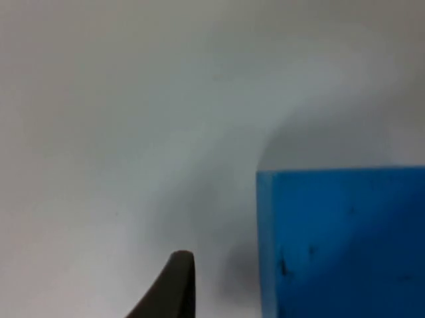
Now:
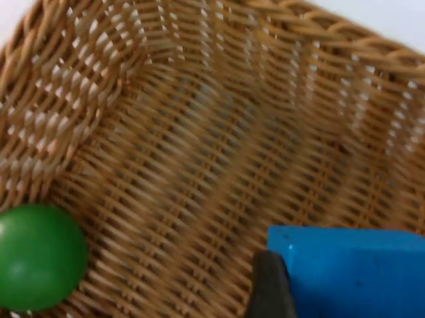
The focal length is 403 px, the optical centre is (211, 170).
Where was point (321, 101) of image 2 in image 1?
out of view
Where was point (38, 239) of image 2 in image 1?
out of view
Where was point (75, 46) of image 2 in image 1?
out of view
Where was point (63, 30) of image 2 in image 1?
out of view
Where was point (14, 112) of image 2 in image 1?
out of view
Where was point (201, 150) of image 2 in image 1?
out of view
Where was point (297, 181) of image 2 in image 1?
out of view
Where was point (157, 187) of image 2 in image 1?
out of view
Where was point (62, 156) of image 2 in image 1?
out of view
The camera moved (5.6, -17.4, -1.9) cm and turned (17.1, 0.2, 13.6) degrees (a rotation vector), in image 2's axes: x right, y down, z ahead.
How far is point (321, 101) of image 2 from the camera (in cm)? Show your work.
Same point in image 1: out of view, so can't triangulate
Estimated depth ~ 18.7 cm
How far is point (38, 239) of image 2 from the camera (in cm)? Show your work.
Same point in image 1: out of view, so can't triangulate
Estimated depth ~ 16.0 cm
